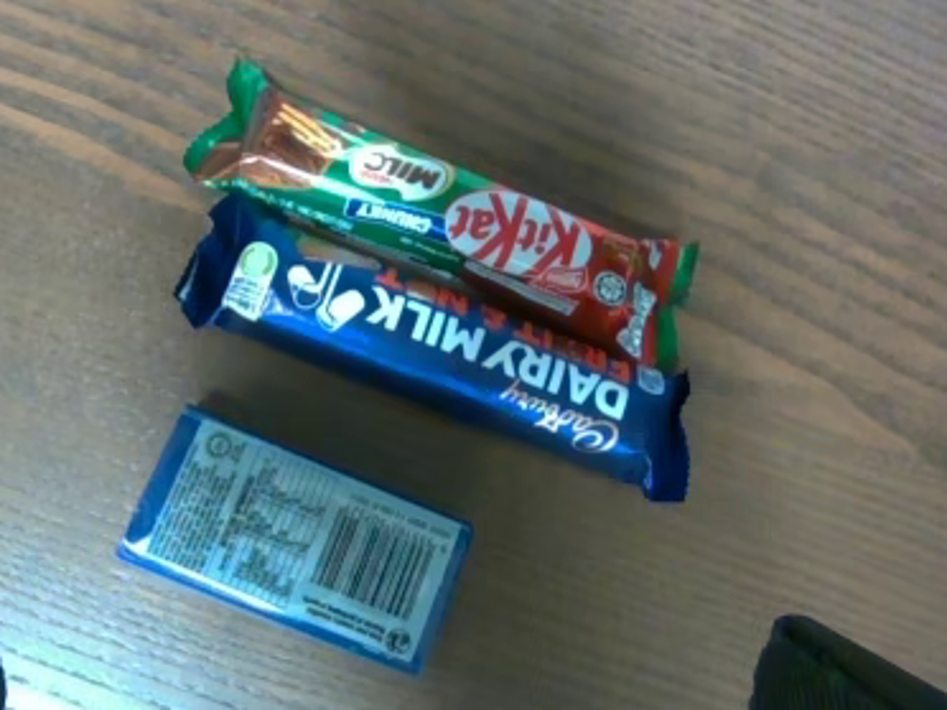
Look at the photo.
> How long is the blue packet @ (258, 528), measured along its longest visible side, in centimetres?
7.6
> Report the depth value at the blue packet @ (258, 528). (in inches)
7.6
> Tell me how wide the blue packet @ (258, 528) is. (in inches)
1.4
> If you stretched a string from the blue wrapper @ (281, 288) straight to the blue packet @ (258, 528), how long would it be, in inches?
2.4
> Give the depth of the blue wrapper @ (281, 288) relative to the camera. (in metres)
0.212
